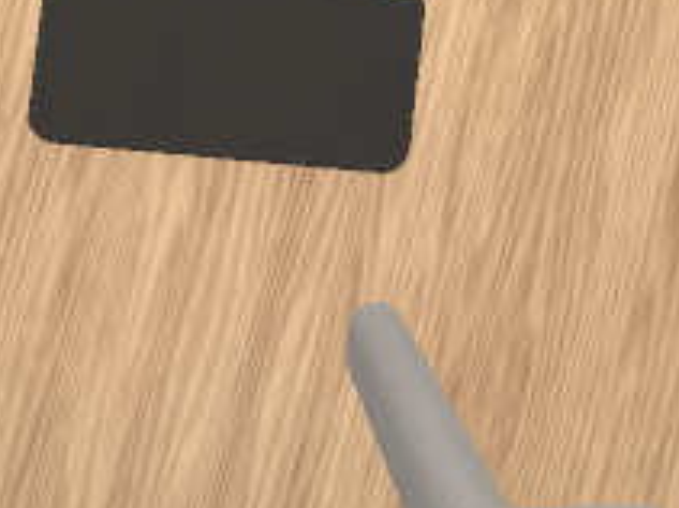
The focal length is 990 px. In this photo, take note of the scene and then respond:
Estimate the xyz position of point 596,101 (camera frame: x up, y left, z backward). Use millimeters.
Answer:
(61, -100, -414)

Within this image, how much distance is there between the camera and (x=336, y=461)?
404 mm

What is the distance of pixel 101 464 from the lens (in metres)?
0.402

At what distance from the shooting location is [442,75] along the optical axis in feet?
1.359

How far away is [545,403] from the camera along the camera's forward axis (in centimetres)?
40.6

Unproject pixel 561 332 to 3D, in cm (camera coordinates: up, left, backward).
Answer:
(-3.1, -8.6, -40.8)

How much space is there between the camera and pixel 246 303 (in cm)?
40.7

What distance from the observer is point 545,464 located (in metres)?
0.404

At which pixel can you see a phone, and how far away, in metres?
(226, 65), 0.406 metres

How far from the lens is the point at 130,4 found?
16.02 inches

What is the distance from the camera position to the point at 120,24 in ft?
1.333
